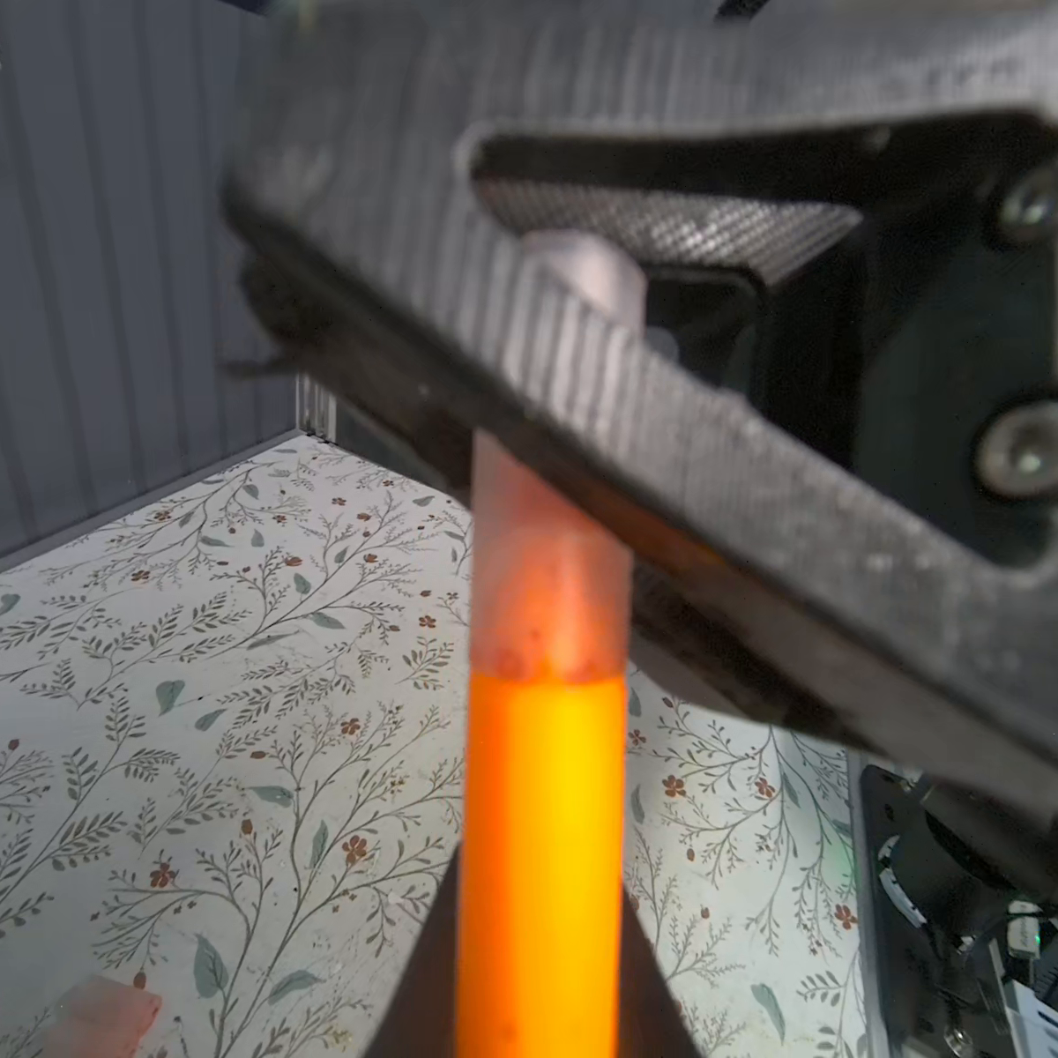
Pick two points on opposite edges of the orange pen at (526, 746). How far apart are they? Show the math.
Real size ≈ 1.4 cm
Opposite edges: (468, 745), (623, 750)
Apparent size = √((623 - 468)² + (750 - 745)²) = 155 px
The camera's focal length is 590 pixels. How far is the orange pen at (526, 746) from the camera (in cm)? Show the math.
Distance = focal length × real size / apparent size = 590 × 1.4 / 155 = 5.3 cm
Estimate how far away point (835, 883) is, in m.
0.417
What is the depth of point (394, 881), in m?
0.362
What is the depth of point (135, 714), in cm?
41.8
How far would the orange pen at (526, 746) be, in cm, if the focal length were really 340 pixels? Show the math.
Distance = focal length × real size / apparent size = 340 × 1.4 / 155 = 3.1 cm
